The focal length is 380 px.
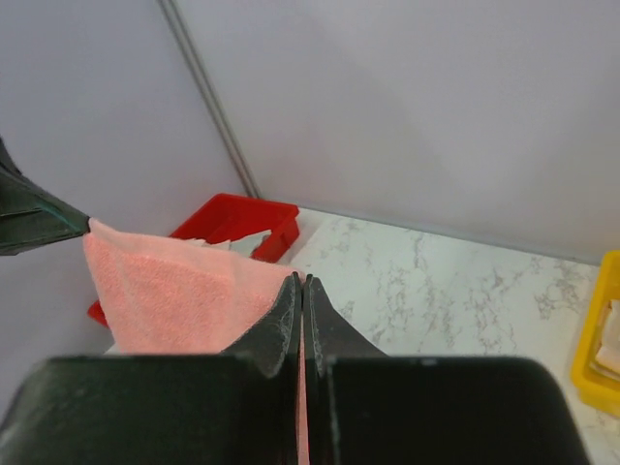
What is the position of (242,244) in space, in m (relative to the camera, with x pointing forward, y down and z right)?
(0.925, 0.027, -0.160)

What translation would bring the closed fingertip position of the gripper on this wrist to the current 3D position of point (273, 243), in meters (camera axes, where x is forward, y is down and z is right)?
(0.675, 0.001, -0.073)

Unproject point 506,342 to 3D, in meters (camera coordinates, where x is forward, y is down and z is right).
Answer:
(0.571, 0.166, 0.301)

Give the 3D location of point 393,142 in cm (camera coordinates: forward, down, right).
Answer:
(72.0, -17.3, 16.3)

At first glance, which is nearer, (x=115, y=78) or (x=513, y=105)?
(x=513, y=105)

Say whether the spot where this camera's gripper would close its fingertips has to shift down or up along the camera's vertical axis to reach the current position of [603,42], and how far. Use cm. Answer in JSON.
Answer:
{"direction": "up", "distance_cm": 24.8}

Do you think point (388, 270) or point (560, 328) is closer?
point (560, 328)

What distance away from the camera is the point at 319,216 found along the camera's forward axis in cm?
95.5

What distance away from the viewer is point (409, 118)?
665mm

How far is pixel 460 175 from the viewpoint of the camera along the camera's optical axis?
2.243 ft

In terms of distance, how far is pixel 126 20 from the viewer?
76.5 centimetres

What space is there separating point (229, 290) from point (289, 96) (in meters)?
0.68

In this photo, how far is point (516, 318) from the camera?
1.956 ft

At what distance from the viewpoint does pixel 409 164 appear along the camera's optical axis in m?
0.73

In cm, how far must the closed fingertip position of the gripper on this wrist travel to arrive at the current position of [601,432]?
51.8

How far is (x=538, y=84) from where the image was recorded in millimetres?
514

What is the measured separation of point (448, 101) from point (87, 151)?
27.26 inches

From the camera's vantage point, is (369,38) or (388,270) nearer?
(369,38)

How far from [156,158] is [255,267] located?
792 mm

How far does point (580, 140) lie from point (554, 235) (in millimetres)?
191

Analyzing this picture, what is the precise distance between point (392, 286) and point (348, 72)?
400mm

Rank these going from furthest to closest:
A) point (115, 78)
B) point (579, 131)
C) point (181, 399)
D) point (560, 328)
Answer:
point (115, 78), point (560, 328), point (579, 131), point (181, 399)

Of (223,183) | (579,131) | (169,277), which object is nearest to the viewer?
(169,277)

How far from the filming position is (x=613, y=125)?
495 millimetres

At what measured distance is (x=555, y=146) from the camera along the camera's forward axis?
55.5 cm

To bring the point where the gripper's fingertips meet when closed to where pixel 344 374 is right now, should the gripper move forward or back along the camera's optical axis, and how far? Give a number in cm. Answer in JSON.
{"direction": "back", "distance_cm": 11.5}

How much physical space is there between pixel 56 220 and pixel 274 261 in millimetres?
592
